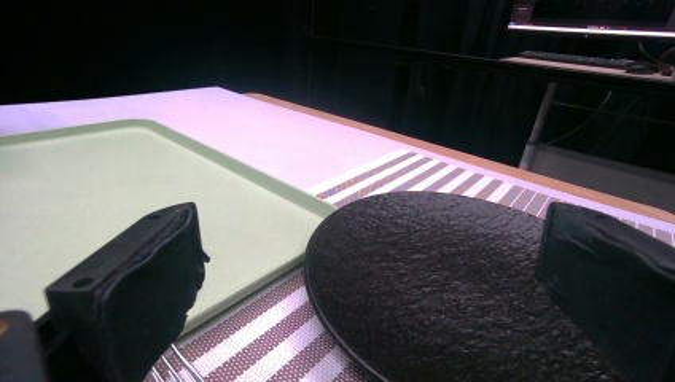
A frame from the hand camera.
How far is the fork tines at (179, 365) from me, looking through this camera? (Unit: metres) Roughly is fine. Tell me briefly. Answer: It's roughly 0.16 metres from the lens.
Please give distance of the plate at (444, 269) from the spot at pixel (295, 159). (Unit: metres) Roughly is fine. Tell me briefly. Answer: I get 0.24 metres.
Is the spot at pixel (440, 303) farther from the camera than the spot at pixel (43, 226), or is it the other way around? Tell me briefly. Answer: That's the spot at pixel (43, 226).
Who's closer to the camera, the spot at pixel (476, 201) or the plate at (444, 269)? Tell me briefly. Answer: The plate at (444, 269).
